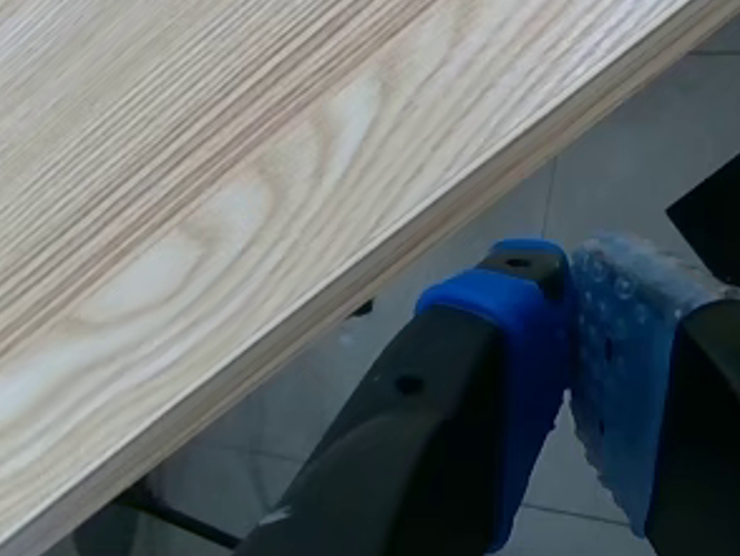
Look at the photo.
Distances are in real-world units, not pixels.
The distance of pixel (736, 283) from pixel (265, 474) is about 82 cm.
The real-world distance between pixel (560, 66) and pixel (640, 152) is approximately 84 cm.
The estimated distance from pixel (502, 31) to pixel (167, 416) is 11 cm.
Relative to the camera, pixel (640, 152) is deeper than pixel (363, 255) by 78 cm.
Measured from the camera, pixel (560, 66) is 19 cm away.
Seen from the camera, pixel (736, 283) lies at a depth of 39 cm.
